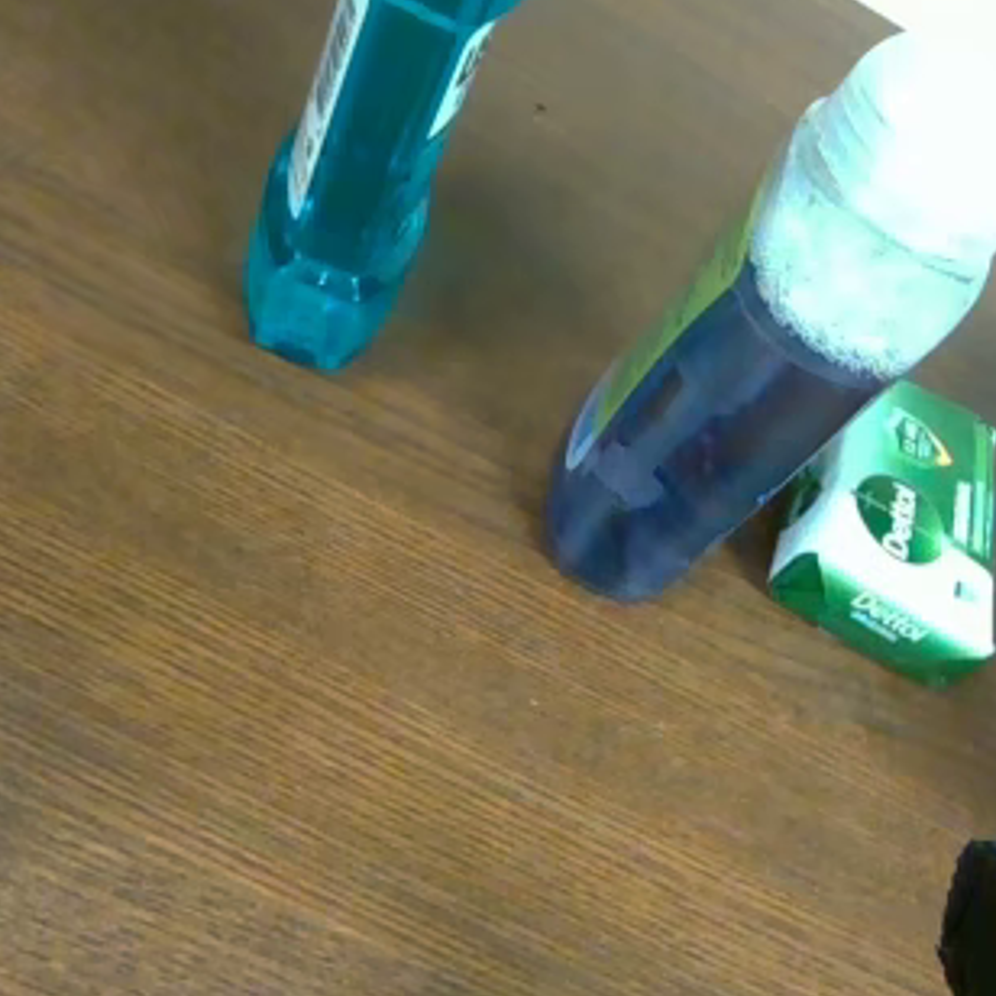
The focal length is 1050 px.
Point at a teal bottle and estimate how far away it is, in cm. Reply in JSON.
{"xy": [376, 143], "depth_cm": 21.2}
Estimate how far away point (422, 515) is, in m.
0.25
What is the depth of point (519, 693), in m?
0.24
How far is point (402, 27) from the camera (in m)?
0.19
